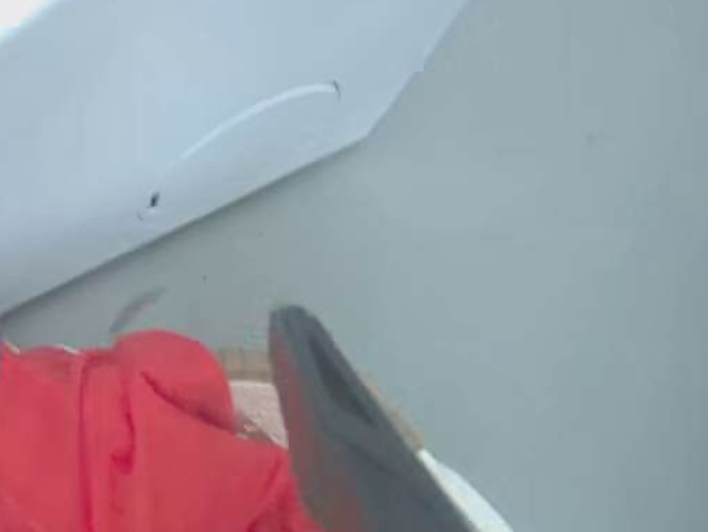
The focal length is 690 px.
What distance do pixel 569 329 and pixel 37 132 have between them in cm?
36.2

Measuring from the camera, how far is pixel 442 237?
475 mm

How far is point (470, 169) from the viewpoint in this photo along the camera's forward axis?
1.641ft

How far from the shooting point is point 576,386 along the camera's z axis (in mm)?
464

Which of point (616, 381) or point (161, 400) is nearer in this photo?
point (161, 400)

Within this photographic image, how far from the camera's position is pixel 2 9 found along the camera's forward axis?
6.35 inches

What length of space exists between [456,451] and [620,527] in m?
0.099

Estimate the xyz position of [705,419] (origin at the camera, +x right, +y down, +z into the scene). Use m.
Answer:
(0.203, 0.092, 0.480)

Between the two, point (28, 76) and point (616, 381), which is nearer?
point (28, 76)

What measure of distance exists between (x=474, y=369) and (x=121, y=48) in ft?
1.027

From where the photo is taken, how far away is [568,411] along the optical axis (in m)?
0.456

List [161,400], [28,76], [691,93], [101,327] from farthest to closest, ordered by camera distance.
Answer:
[691,93] > [101,327] > [161,400] > [28,76]

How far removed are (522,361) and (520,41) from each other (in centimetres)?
23.7

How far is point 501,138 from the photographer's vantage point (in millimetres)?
516

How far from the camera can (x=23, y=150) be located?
21.0cm

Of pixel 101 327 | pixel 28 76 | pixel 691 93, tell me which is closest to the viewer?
pixel 28 76

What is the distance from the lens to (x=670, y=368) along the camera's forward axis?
0.486 metres

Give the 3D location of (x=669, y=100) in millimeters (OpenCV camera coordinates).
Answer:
(213, -115, 565)

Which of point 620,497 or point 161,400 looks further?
point 620,497

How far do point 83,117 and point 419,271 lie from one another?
282 mm

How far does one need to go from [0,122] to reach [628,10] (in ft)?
1.695

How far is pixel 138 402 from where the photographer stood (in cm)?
23.3

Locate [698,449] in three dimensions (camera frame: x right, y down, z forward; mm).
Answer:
(196, 109, 471)
